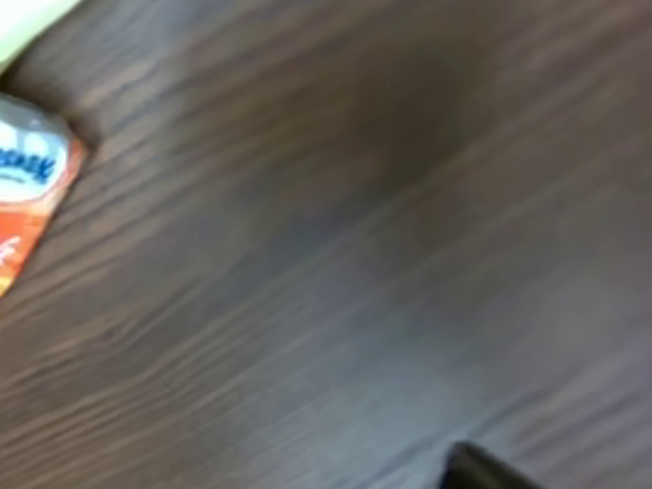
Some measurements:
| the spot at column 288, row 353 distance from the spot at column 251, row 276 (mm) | 30 |
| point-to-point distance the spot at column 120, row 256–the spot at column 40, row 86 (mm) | 62 |
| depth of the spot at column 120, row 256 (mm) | 259 |
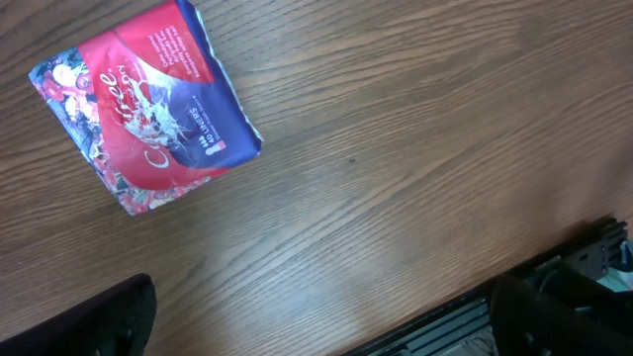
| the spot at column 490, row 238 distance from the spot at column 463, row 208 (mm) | 70 |
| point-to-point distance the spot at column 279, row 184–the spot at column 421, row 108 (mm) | 178 |
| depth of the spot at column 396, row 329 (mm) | 432 |
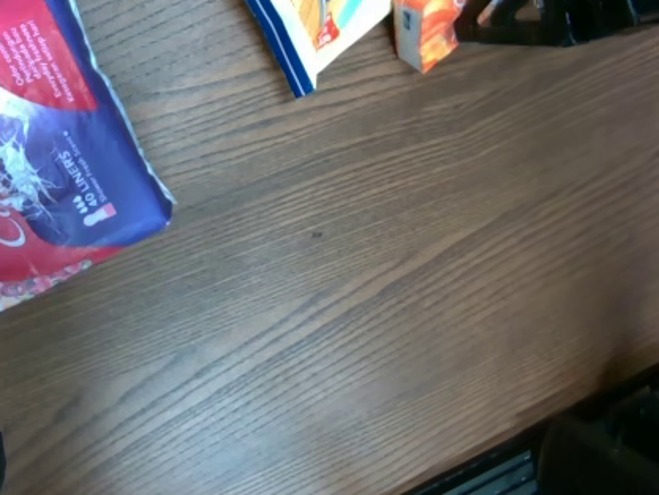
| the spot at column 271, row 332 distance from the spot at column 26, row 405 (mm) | 168 |
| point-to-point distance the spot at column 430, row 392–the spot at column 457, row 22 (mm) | 272 |
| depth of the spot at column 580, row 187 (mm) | 431 |
